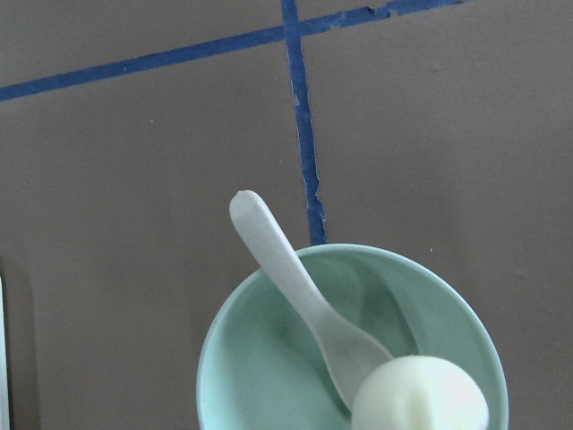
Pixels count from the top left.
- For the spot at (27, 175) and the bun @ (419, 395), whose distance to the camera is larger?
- The spot at (27, 175).
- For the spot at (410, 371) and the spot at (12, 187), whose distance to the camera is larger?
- The spot at (12, 187).
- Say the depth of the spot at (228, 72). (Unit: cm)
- About 26.4 cm.
